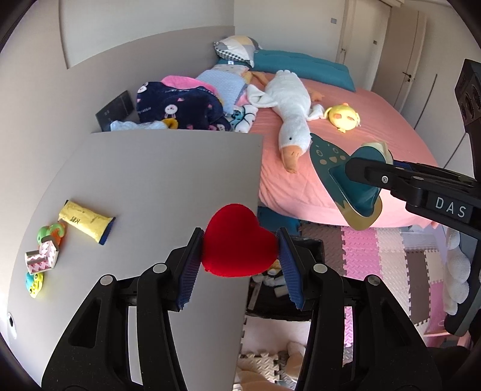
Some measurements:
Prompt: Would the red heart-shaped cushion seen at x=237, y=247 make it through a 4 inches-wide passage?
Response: Yes

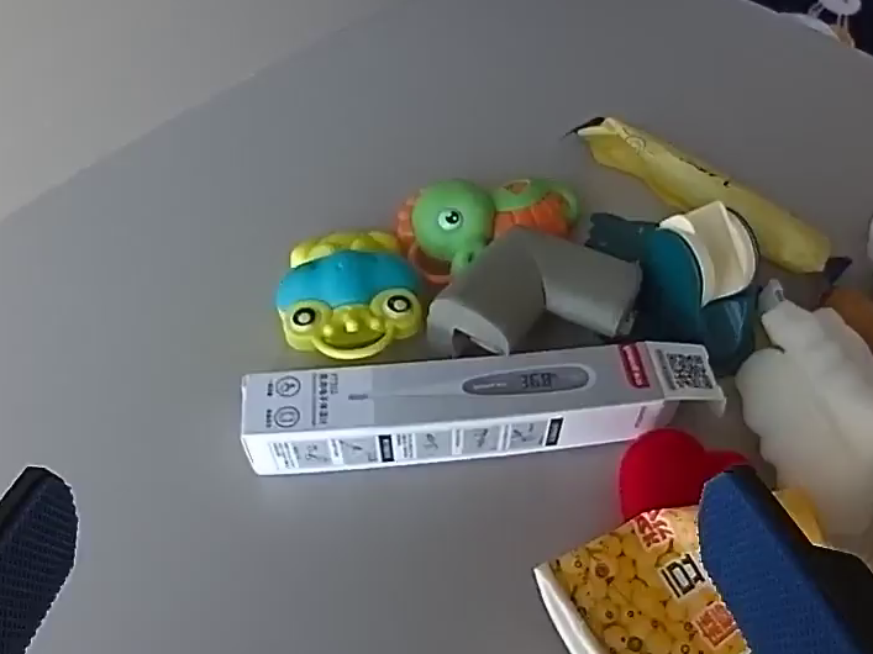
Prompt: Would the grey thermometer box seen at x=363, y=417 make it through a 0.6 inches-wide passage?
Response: No

